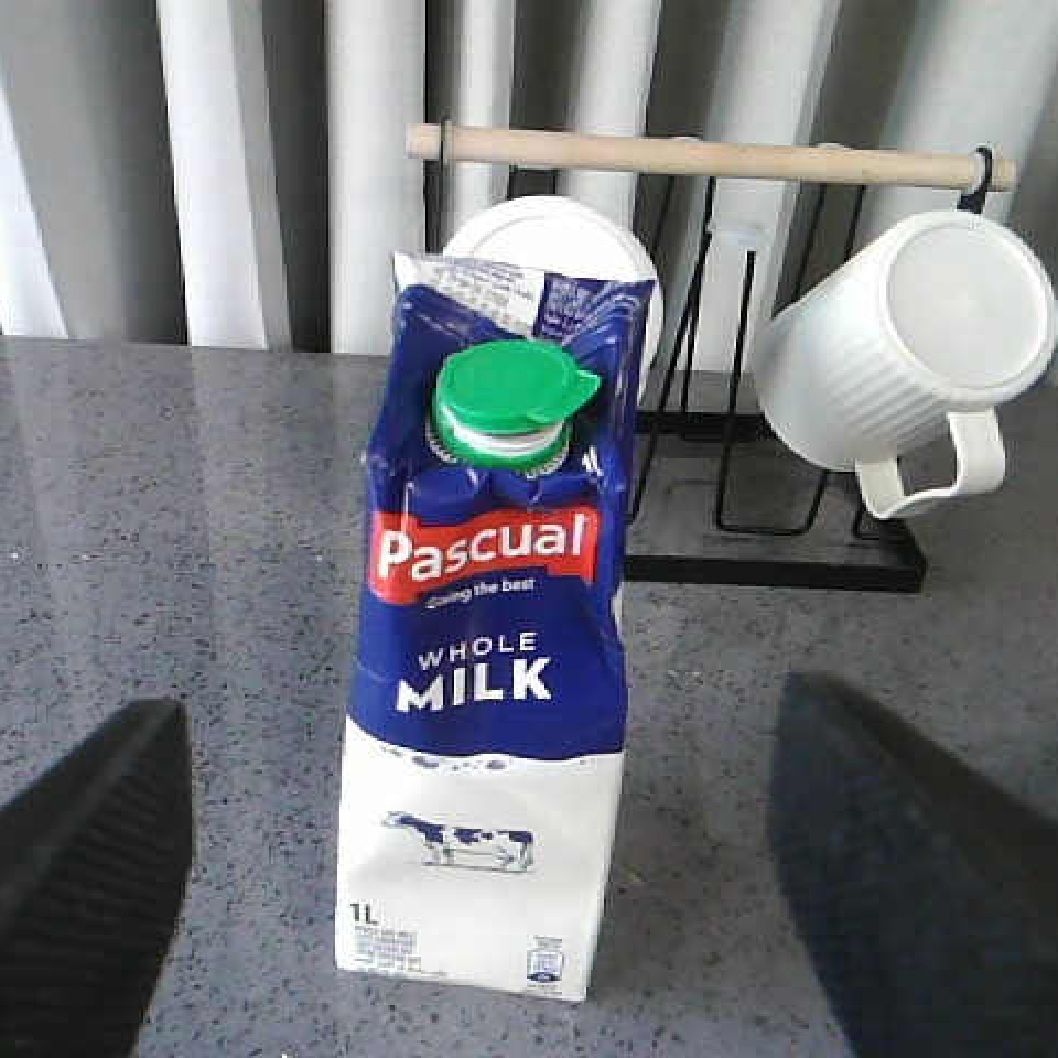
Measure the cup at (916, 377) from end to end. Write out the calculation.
Real size ≈ 11.3 cm
Edge pixels: (812, 461), (1046, 275)
Apparent size = √((1046 - 812)² + (461 - 275)²) = 299 px
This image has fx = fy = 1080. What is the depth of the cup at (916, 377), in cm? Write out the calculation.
Depth = focal length · real size / apparent size = 1080 · 11.3 / 299 = 40.8 cm
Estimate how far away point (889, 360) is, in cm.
38.3
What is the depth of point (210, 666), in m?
0.414
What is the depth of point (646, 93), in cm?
54.6
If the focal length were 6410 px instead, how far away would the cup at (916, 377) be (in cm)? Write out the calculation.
Depth = focal length · real size / apparent size = 6410 · 11.3 / 299 = 242.3 cm
